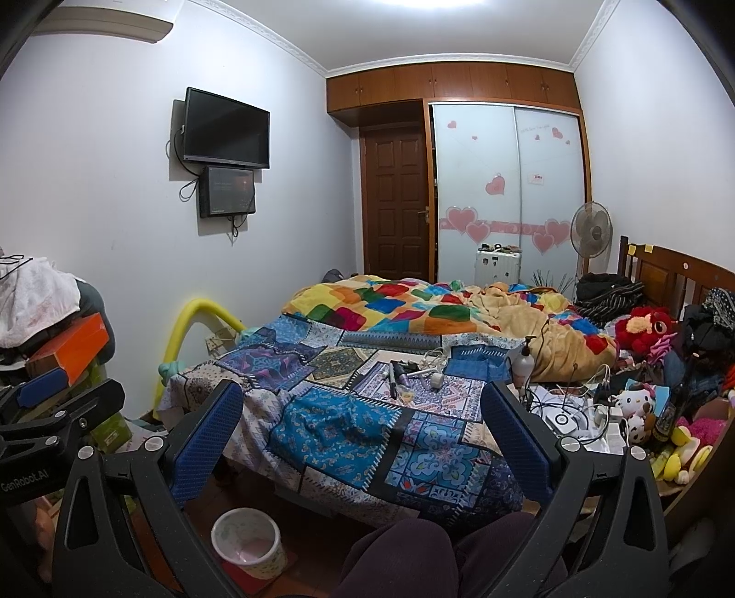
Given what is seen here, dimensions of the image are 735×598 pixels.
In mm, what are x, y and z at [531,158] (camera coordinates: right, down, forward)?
(1523, -1283, 1919)

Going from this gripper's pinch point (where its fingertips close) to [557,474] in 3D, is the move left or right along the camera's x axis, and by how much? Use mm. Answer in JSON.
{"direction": "right", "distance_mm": 62}

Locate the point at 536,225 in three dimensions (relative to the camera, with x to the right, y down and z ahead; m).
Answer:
(1.574, -0.699, 2.087)

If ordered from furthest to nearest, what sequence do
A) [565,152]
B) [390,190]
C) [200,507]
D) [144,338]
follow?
[390,190]
[565,152]
[144,338]
[200,507]

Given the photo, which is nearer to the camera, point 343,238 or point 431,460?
point 431,460

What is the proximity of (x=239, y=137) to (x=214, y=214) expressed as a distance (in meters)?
0.518

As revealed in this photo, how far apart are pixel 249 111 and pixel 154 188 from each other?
2.648ft

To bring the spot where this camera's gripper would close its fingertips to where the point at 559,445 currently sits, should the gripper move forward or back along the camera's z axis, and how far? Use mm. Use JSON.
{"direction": "back", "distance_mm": 61}

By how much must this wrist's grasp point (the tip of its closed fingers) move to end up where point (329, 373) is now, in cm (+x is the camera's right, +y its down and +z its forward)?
(-8.2, 15.6, 65.1)

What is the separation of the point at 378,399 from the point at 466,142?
237.6cm

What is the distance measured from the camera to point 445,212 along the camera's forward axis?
2356 mm

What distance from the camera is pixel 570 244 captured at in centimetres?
200.2

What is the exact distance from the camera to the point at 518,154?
1.949 metres

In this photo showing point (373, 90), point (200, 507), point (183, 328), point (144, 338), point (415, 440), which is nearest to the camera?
point (415, 440)

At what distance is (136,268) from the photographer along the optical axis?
3.288 feet

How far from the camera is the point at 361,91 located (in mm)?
2220

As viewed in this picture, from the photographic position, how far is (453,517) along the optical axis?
16.55 inches

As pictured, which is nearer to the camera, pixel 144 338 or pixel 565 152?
pixel 144 338

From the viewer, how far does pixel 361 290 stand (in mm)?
1357

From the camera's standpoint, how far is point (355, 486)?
0.503 metres

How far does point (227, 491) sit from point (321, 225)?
231.6cm

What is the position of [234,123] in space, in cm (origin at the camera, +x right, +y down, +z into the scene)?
(-72.9, -106.8, 131.1)

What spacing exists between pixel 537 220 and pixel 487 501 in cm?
240.6

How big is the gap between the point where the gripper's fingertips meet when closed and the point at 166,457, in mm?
90

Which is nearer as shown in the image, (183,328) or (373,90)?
(183,328)

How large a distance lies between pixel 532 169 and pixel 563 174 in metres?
0.320

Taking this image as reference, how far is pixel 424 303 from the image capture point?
129.1 centimetres
